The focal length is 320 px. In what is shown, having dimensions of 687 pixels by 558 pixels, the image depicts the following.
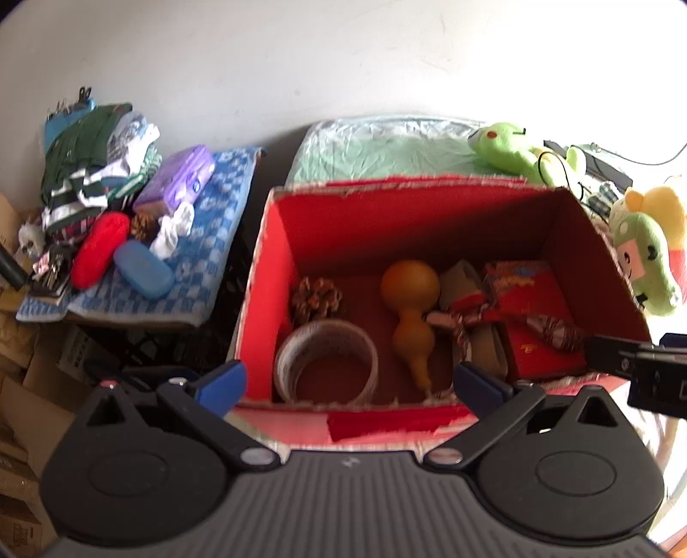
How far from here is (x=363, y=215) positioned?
30.1cm

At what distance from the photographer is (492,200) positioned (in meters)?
0.285

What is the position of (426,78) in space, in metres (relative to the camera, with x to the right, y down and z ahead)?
(0.152, -0.432, 0.555)

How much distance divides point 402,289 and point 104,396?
0.268 metres

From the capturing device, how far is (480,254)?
0.344m

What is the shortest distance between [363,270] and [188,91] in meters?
0.627

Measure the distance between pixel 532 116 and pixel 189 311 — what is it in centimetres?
78.9

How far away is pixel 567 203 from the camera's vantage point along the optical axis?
10.53 inches

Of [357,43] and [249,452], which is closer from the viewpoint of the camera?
[249,452]

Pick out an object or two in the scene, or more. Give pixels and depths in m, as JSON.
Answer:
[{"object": "pine cone", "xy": [316, 296], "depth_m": 0.315}, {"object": "red case", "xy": [99, 249], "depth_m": 0.408}, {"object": "blue checked cloth", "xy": [206, 241], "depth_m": 0.462}, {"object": "orange gourd", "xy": [412, 309], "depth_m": 0.308}, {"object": "red packet", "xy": [528, 309], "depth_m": 0.285}, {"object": "tape roll", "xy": [326, 365], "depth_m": 0.314}]

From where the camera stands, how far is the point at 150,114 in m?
0.609

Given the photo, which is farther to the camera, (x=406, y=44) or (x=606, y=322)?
(x=406, y=44)

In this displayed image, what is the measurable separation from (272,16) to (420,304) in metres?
0.612

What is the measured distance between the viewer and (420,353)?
28.3cm

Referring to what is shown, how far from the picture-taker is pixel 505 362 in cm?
26.2

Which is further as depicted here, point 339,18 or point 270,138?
point 270,138

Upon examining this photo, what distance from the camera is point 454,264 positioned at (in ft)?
1.176

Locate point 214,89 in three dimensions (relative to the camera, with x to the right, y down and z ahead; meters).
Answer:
(-0.316, -0.447, 0.579)
